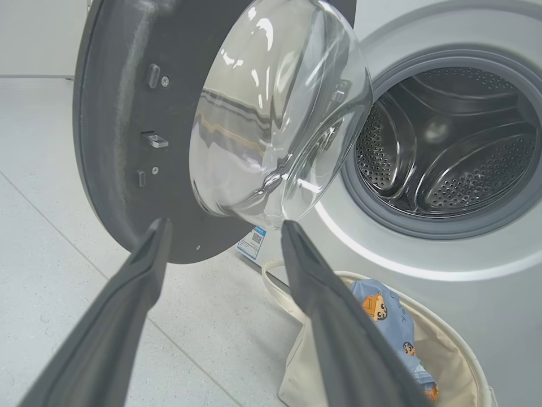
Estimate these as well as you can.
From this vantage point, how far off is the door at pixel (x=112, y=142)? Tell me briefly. The door at pixel (x=112, y=142) sits 7.4 inches from the camera.
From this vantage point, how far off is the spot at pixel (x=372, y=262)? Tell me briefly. The spot at pixel (x=372, y=262) sits 24.9 inches from the camera.
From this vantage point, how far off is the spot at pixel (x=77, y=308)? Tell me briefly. The spot at pixel (x=77, y=308) sits 22.7 inches from the camera.
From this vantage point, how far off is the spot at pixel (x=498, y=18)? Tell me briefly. The spot at pixel (x=498, y=18) sits 16.4 inches from the camera.
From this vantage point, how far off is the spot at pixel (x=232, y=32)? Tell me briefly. The spot at pixel (x=232, y=32) sits 8.5 inches from the camera.
